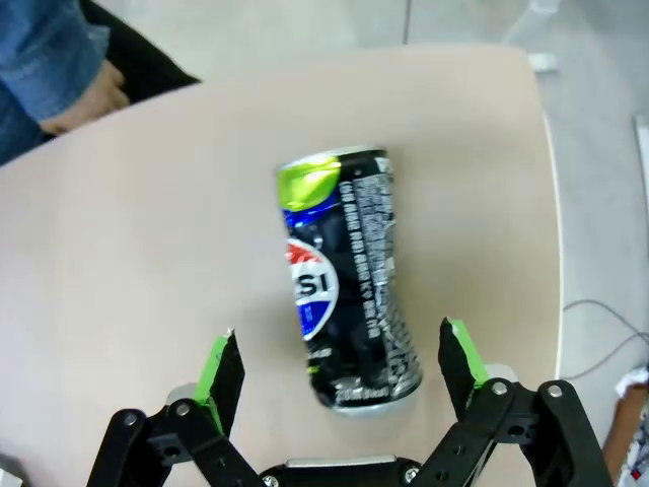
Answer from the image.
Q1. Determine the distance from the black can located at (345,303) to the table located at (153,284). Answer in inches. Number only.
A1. 4.9

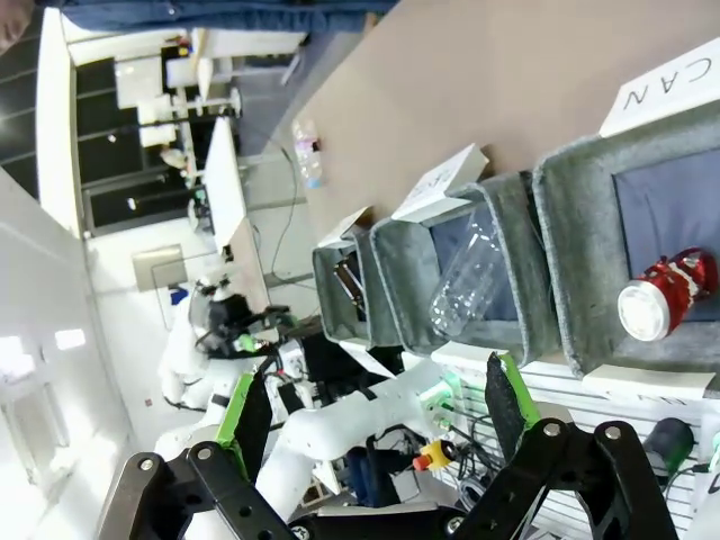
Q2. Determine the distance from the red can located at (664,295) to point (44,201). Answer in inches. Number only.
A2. 248.8

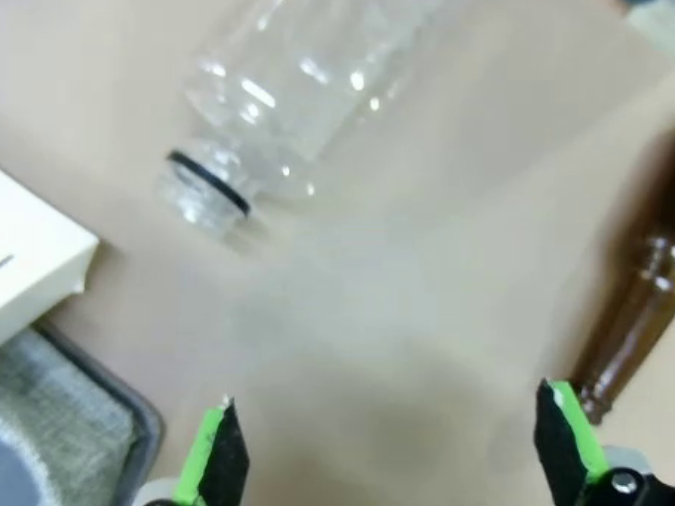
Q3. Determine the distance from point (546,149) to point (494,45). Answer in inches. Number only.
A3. 2.6

